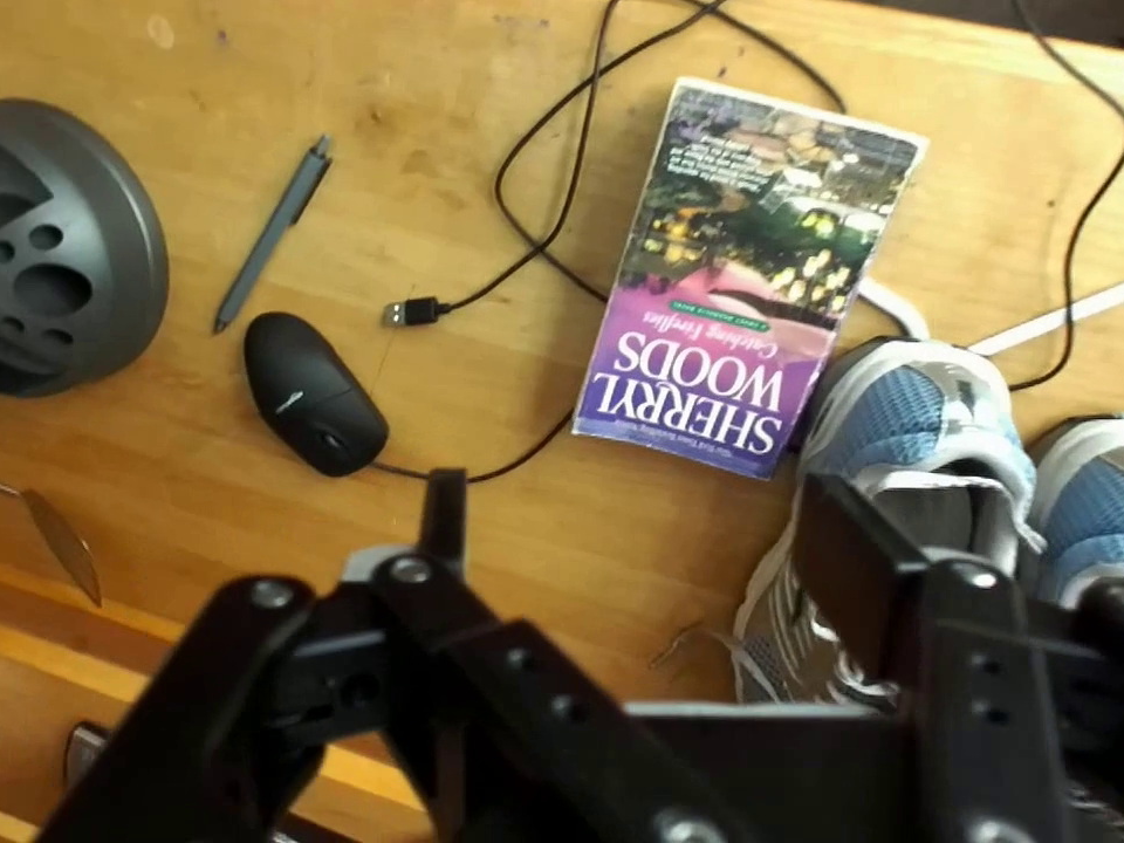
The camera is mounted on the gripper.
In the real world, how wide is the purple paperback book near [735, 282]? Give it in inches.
4.1 inches.
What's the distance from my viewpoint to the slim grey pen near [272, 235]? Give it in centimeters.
48.0 centimeters.
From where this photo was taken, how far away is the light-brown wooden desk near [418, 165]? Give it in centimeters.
44.9 centimeters.
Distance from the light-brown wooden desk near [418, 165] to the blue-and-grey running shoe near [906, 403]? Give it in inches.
10.3 inches.
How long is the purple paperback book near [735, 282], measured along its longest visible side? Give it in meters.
0.170 meters.
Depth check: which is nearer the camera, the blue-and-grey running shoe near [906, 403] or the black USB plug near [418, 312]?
The blue-and-grey running shoe.
